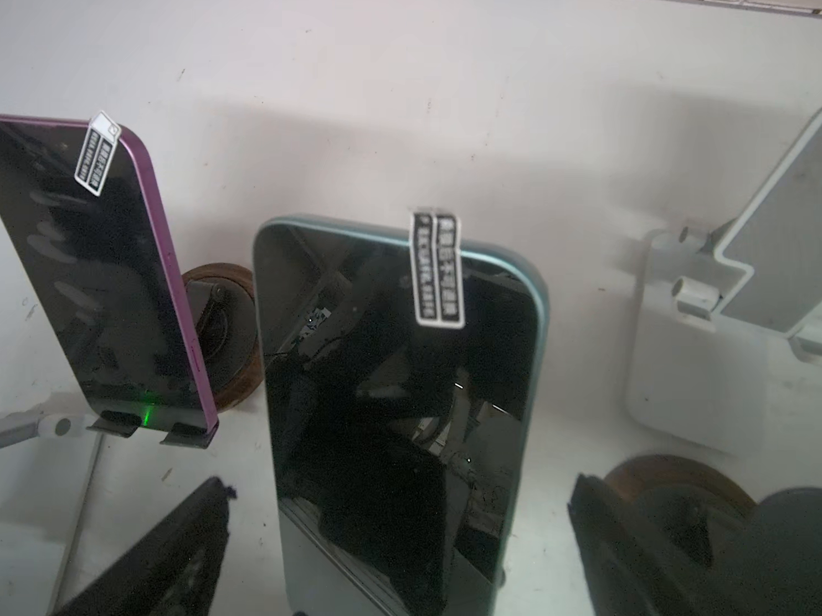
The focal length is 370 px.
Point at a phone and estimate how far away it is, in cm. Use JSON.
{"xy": [93, 248], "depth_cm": 15.2}
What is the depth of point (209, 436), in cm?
20.0
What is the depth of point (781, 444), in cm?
19.9
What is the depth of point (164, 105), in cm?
31.7
